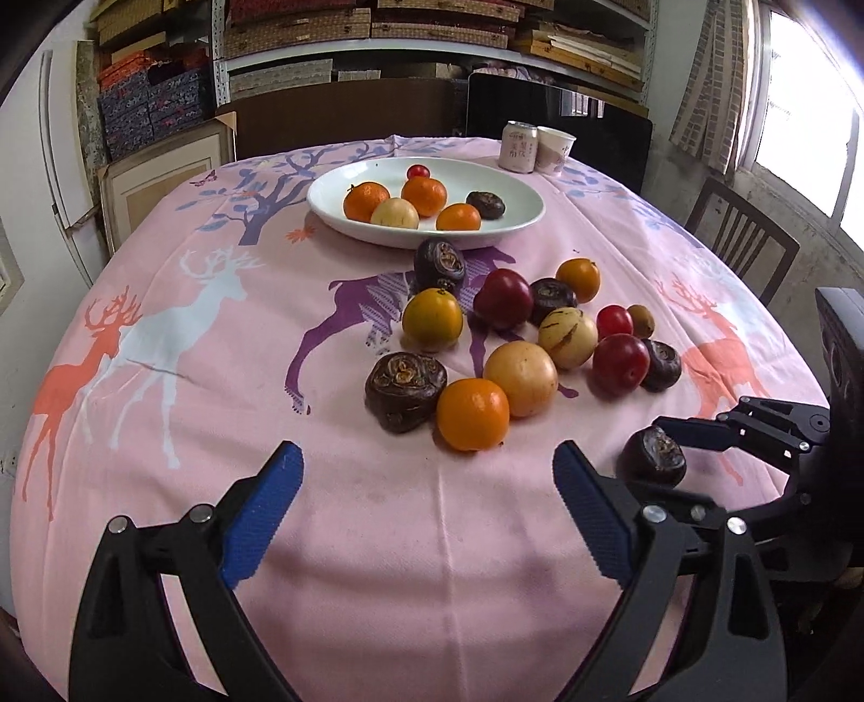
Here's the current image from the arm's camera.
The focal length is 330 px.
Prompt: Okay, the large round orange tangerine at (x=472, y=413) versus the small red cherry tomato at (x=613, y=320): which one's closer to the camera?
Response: large round orange tangerine

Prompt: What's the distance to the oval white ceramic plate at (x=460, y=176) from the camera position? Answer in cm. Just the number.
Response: 40.7

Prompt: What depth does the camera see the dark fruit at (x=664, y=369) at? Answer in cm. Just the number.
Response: 18.9

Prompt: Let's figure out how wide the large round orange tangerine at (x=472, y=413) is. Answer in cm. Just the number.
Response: 3.5

